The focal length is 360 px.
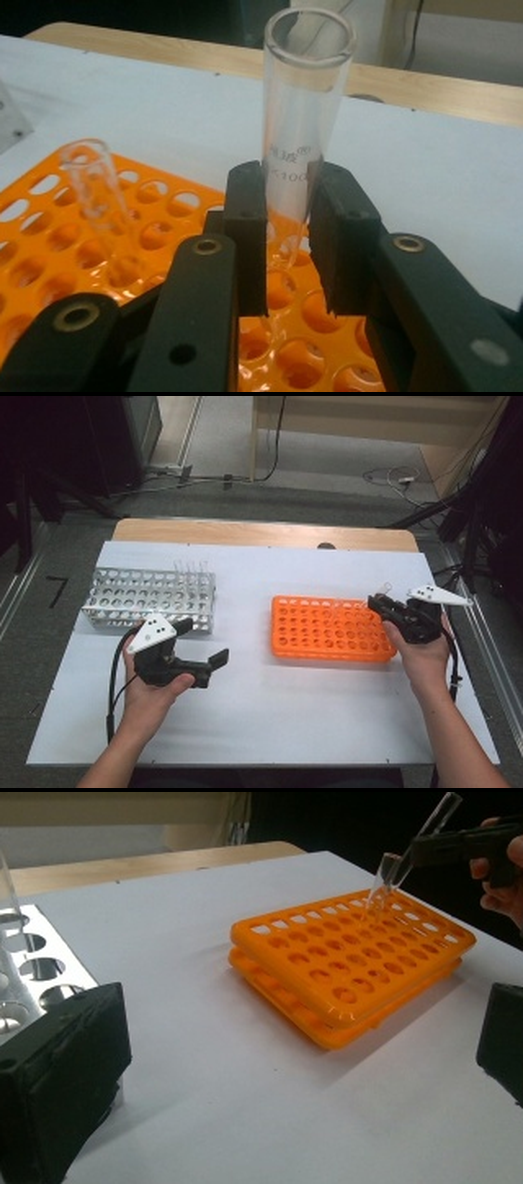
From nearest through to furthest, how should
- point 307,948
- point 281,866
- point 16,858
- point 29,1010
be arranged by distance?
point 29,1010
point 307,948
point 281,866
point 16,858

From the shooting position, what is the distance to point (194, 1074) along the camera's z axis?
0.228m

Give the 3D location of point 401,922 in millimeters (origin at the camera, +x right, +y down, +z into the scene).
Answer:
(142, -67, 360)

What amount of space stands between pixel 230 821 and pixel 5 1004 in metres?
1.857

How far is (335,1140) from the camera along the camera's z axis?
21.2 cm

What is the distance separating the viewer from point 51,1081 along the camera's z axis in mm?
61

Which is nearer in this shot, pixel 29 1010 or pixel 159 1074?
pixel 29 1010

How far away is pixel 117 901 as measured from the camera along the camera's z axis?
0.365 metres

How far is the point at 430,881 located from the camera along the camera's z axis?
111.0 cm

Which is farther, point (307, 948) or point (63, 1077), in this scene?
point (307, 948)

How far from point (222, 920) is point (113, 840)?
2.139m

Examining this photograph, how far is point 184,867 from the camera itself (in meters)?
0.506

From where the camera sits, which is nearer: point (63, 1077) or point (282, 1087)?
point (63, 1077)

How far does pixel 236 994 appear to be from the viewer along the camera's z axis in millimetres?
294

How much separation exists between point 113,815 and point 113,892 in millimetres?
1350

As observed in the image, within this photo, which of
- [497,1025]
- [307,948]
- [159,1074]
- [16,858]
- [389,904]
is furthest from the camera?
[16,858]

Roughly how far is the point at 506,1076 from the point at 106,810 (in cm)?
170.9

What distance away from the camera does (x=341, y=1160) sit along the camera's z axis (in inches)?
8.02

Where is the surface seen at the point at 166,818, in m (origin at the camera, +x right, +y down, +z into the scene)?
(-0.439, -0.780, 1.644)

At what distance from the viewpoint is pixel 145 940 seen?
1.064 feet

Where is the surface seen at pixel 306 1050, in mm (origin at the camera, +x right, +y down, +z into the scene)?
(33, 46, 263)

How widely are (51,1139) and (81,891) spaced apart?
36.1 cm

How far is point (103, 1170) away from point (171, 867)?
0.415 m
